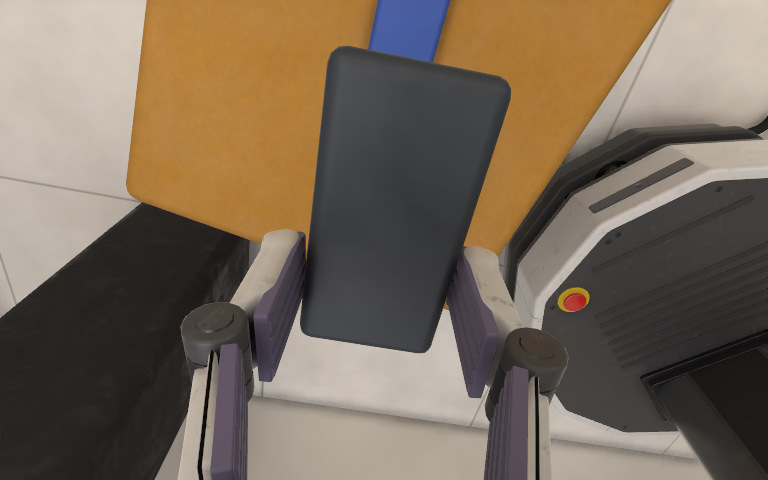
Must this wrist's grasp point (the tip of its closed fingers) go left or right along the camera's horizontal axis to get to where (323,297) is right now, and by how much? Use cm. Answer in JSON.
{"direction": "left", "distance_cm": 1.9}

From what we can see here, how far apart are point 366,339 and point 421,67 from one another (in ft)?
0.30

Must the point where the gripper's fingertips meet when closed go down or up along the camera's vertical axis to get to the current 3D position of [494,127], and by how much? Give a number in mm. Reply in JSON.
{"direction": "up", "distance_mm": 46}

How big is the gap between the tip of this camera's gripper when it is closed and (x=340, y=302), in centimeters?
1.5

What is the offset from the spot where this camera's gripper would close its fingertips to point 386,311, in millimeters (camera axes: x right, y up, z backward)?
(3, -9, -8)

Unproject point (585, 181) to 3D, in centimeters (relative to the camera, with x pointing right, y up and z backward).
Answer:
(33.9, 9.8, -69.7)

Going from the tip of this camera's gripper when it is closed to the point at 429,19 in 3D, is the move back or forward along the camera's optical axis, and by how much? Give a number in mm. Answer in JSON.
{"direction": "forward", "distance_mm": 161}

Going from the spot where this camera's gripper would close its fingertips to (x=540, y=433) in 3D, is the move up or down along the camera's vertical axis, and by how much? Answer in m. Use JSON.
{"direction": "down", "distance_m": 0.025}

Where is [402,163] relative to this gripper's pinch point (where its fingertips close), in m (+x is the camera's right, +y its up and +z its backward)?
(0.007, 0.038, 0.018)

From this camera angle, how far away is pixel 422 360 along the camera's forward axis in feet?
3.50

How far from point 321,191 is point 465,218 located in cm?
4.4

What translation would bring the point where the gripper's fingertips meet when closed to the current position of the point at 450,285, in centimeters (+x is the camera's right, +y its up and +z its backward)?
(2.4, 0.1, -0.5)

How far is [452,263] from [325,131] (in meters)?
0.06

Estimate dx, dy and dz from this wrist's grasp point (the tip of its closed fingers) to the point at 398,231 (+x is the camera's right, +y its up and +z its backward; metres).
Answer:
(0.006, 0.019, 0.008)

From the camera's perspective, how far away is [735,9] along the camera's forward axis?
65.9cm

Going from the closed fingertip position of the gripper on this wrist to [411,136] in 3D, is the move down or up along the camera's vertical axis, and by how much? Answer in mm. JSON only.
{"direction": "up", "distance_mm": 44}

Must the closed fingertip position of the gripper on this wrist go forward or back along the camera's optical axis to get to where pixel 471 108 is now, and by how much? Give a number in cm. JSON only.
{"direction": "back", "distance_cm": 2.6}

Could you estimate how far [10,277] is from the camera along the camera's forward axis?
959mm

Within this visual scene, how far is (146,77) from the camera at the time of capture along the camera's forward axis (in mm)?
330

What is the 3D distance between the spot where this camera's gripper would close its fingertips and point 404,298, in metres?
0.01
